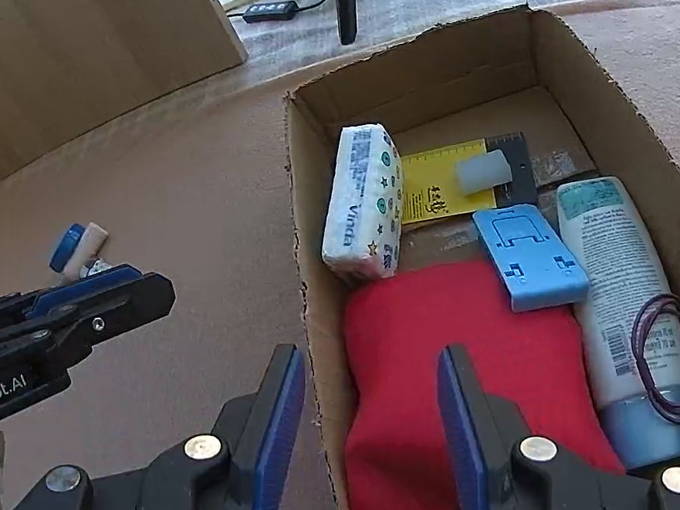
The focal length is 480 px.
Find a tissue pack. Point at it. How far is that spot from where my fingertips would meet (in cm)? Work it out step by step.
Where the fingertips would meet: pixel (372, 366), depth ~ 12.9 cm
Tissue pack: pixel (362, 202), depth ~ 22.6 cm
Forward = object depth - fingertip depth = 22.6 - 12.9 = 9.7 cm
Right of the fingertips ~ -0.4 cm
Down from the fingertips ~ -5.2 cm
Straight-line distance = sqrt(forward**2 + right**2 + down**2) = sqrt(9.7**2 + (-0.4)**2 + (-5.2)**2) = 11.0 cm
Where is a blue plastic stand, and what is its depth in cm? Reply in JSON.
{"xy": [529, 258], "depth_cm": 21.1}
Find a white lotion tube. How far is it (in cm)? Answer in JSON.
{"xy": [621, 285], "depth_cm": 18.8}
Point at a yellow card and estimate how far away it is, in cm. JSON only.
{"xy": [439, 181], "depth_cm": 27.9}
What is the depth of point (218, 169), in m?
0.37
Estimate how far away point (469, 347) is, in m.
0.18
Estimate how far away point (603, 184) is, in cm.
22.2
